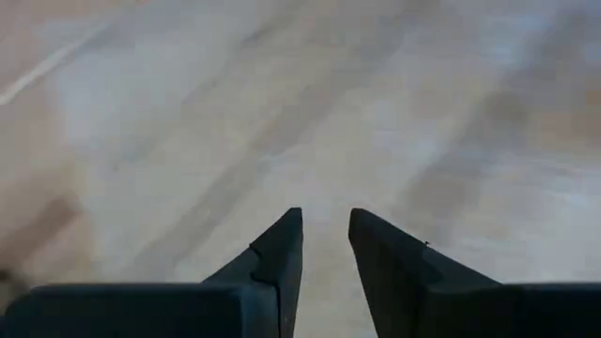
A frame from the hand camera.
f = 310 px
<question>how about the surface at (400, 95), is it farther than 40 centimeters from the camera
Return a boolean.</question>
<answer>False</answer>
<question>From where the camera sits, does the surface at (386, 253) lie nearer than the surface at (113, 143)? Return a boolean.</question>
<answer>True</answer>
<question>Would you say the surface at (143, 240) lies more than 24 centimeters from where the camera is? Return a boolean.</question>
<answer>False</answer>
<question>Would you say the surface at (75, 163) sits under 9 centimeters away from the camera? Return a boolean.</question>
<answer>False</answer>
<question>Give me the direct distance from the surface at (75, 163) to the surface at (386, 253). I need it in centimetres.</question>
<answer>Approximately 19.4 centimeters</answer>
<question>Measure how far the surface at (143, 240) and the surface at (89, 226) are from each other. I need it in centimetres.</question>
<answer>Approximately 3.3 centimeters</answer>
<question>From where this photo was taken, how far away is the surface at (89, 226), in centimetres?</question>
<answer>Approximately 17.5 centimeters</answer>
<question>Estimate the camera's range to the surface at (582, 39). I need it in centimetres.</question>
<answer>Approximately 20.9 centimeters</answer>
